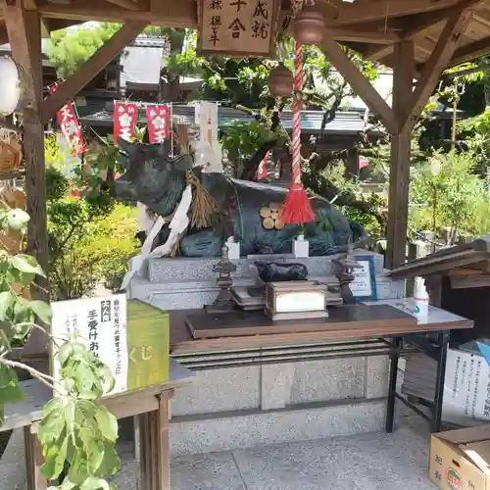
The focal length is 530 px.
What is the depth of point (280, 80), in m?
3.656
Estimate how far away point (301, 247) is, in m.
4.043
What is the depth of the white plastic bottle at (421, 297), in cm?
364.1
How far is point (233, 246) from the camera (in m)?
3.861
